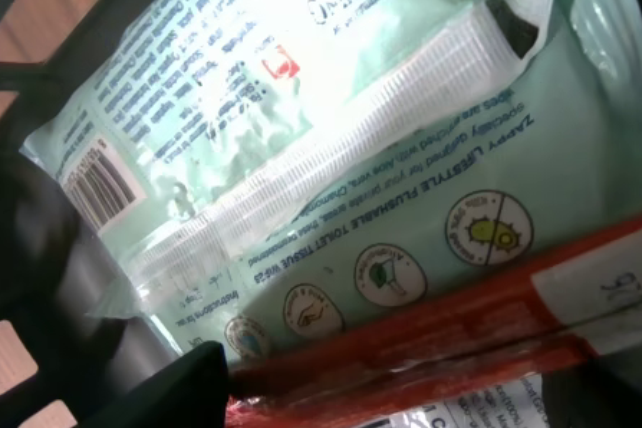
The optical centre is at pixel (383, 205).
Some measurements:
### Hey, could you tell me where the pale green wipes pack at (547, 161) sits relative to the gripper camera? Give me x, y, z in mm, with the axes defined as x right, y down, z forward.
[23, -6, 65]

### Express the barcode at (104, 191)'s location in a fingertip-centered frame whose axes match the camera (x right, y down, z forward). Units: mm.
[-58, -36, 3]

### Relative to the camera, where is the packet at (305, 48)? Axes are x right, y down, z forward; units are mm.
[-12, -24, 72]

